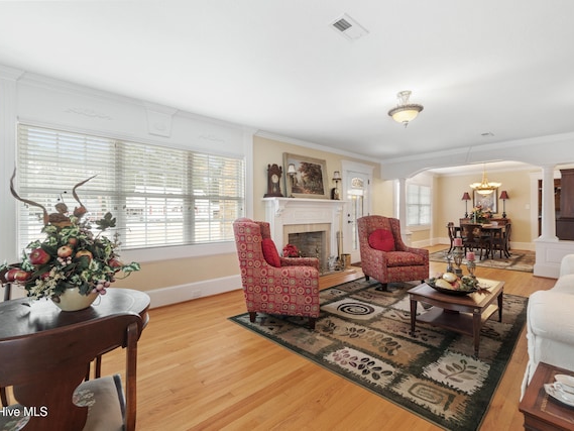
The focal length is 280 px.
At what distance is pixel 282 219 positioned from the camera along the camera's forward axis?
4.70 metres

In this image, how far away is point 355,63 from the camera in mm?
2511

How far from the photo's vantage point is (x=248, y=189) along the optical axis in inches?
173

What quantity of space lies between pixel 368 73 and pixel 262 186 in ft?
7.94

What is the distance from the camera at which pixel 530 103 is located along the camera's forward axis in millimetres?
3515

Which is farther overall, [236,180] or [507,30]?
[236,180]

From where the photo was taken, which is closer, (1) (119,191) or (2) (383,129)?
(1) (119,191)

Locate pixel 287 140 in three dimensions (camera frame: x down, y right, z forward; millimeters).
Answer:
(-1318, -11, 4971)

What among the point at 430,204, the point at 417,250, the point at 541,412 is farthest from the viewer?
the point at 430,204

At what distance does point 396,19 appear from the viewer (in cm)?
195

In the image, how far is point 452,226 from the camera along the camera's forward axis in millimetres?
7742

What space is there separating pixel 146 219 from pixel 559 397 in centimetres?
367

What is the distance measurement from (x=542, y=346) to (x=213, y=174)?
3.73 metres

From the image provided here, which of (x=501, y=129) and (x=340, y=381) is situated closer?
(x=340, y=381)

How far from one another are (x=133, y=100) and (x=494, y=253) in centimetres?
892

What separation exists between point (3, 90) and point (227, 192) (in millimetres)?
2543

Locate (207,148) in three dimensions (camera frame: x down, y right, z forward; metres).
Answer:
(-0.94, -1.13, 3.94)

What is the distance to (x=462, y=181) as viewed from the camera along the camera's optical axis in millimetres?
9437

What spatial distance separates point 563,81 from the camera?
292 centimetres

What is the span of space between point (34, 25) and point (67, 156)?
4.16 ft

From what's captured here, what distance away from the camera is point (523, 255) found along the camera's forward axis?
7429 mm

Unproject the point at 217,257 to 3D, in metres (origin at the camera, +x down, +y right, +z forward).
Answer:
(0.62, -1.03, 4.09)

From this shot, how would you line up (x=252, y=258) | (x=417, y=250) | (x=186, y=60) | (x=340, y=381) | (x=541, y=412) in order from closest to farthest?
(x=541, y=412)
(x=340, y=381)
(x=186, y=60)
(x=252, y=258)
(x=417, y=250)
